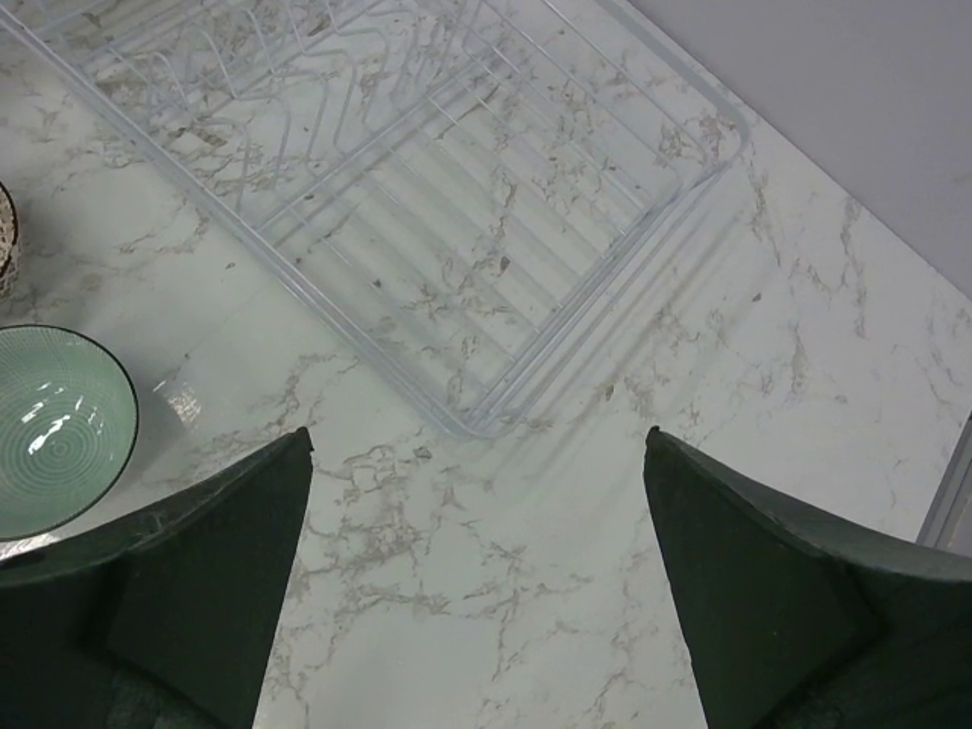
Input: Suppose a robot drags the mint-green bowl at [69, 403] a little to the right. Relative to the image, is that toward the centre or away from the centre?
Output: toward the centre
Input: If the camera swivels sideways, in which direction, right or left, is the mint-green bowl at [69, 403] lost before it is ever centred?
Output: right
